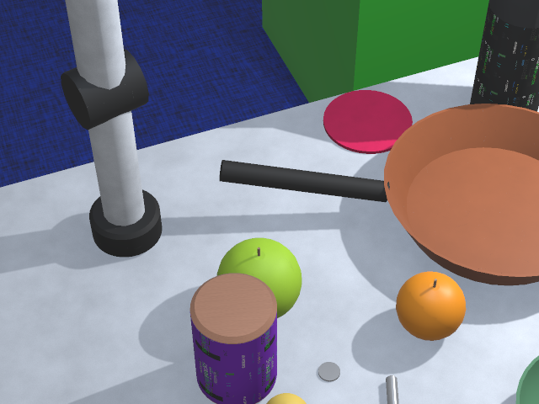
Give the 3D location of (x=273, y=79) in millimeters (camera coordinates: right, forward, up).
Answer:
(9, 2601, 303)

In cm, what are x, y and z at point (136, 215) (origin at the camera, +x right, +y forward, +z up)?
(-13.2, 104.5, -1.4)

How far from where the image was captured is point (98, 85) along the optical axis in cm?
90.8

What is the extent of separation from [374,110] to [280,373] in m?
0.367

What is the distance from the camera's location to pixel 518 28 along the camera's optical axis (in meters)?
1.075

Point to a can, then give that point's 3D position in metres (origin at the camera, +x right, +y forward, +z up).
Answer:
[235, 338], at (-0.028, 0.867, -0.113)

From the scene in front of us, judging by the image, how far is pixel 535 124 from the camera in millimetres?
1143

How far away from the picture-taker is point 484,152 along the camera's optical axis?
1157mm

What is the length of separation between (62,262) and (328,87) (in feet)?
4.579

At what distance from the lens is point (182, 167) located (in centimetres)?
115.0

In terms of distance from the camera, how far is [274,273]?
0.963m

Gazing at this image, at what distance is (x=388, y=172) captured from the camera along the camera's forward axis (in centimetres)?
108.6

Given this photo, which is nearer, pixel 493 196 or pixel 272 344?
pixel 272 344

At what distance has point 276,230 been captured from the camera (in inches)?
42.87

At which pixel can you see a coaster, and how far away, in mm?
(366, 121), 1191 mm

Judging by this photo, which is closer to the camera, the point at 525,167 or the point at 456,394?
the point at 456,394

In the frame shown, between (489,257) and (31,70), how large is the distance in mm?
1809

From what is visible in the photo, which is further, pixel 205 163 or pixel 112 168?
pixel 205 163

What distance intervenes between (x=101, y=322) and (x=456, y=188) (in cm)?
39.9
